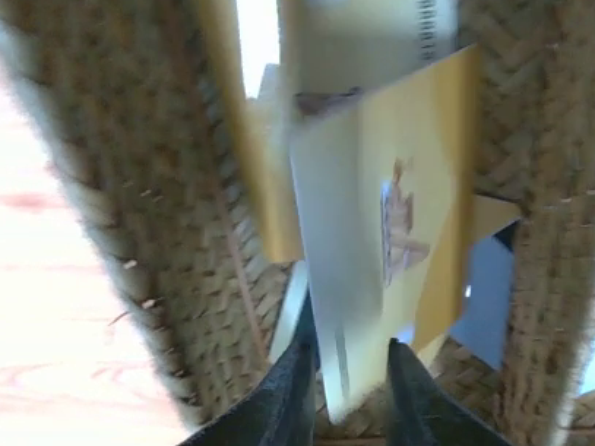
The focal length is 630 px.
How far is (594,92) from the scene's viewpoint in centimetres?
10.2

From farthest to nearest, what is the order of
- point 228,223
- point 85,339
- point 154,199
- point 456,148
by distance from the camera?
1. point 85,339
2. point 228,223
3. point 456,148
4. point 154,199

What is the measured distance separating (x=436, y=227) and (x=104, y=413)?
166mm

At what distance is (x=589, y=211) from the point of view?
0.341 feet

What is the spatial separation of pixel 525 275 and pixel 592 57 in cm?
6.9

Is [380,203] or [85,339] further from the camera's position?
[85,339]

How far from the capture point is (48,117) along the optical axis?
0.089m

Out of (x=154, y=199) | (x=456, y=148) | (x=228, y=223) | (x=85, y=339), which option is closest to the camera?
(x=154, y=199)

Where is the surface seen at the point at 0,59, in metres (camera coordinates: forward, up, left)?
(0.083, 0.020, 0.036)

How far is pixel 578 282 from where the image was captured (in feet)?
0.360

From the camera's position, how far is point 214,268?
0.519 feet

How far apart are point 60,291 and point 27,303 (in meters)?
0.014

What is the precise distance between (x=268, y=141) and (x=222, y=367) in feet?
0.187

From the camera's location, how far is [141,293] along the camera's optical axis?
0.112 m

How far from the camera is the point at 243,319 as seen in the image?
0.184 metres

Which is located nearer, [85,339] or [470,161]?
[470,161]

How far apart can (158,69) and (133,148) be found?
25 mm

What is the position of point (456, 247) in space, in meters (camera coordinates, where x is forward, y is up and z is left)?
(0.162, -0.006, -0.042)

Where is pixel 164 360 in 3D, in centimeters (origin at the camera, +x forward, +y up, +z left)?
(12.3, -2.7, 2.5)

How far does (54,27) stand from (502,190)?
0.366 ft

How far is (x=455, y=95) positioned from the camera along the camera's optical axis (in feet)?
0.453

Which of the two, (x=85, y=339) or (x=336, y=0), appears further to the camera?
(x=85, y=339)

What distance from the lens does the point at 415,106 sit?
0.127 metres
